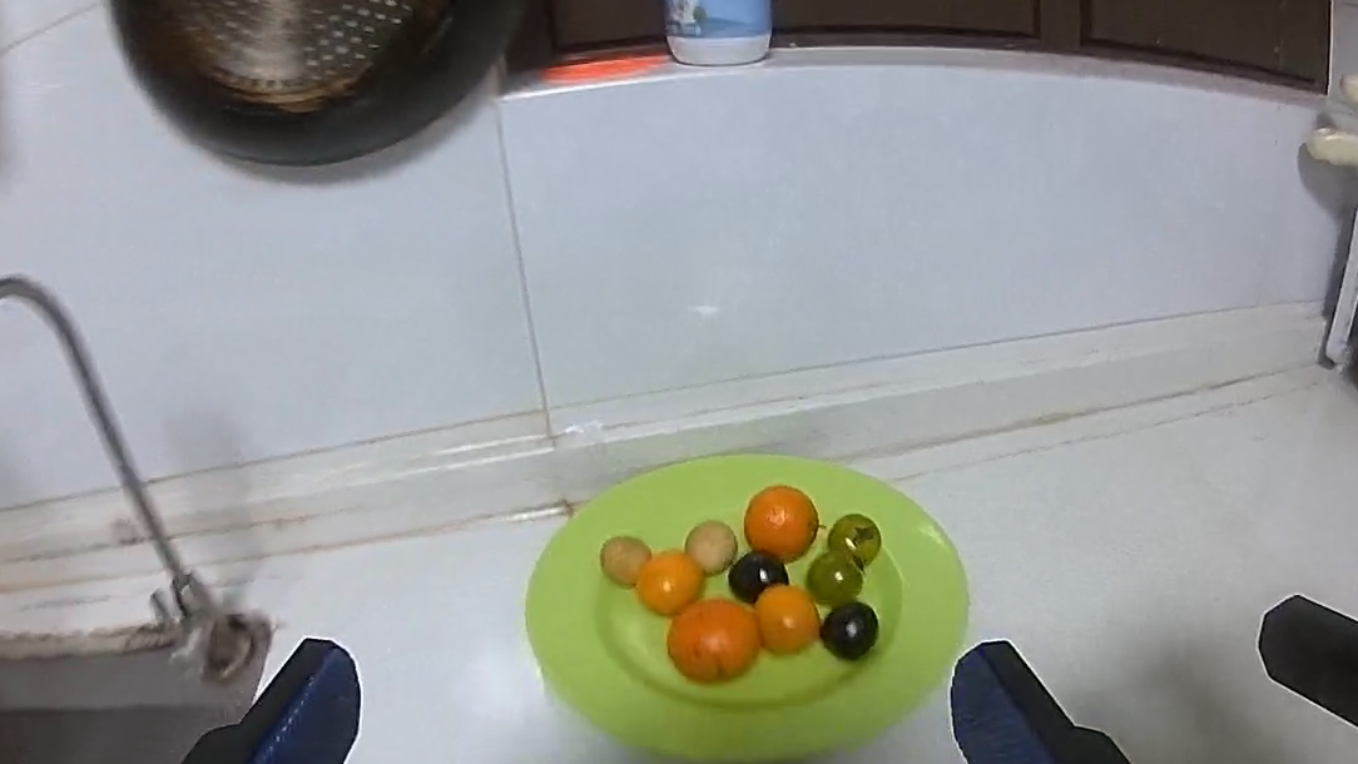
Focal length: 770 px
<question>In this gripper camera view, is the lime-green plate near (598,644) narrow enough to fit between fingers that open to 4 inches? Answer yes or no.</question>
<answer>no</answer>
<question>In camera terms, the target is the lime-green plate near (598,644): what left/right, up/down and forward/back move should the dark purple fruit near (758,570) make to get there?</question>
<answer>3.0 inches to the left; 1.3 inches down; 0.5 inches back</answer>
